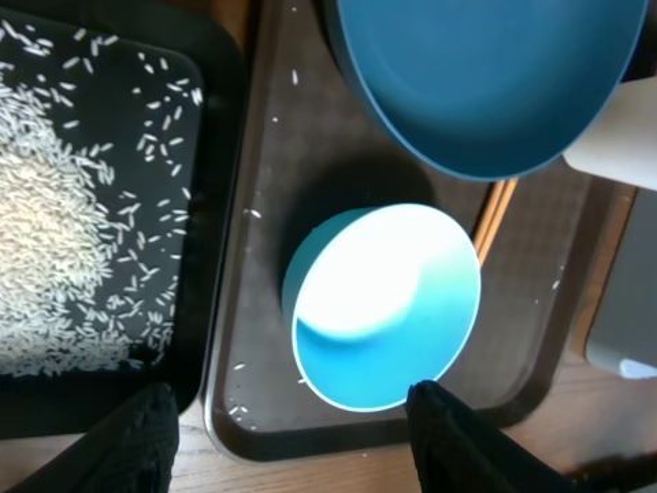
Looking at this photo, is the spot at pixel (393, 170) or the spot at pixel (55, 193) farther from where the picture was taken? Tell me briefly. The spot at pixel (393, 170), it's more distant.
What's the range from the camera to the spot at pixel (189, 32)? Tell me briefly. The spot at pixel (189, 32) sits about 19.0 cm away.
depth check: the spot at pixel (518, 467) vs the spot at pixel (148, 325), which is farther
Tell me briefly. The spot at pixel (148, 325), it's more distant.
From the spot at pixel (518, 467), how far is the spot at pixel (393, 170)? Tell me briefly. Around 22.9 cm.
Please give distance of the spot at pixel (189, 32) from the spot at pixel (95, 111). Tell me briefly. My estimate is 5.7 cm.
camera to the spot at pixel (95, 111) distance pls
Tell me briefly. 19.5 cm from the camera.
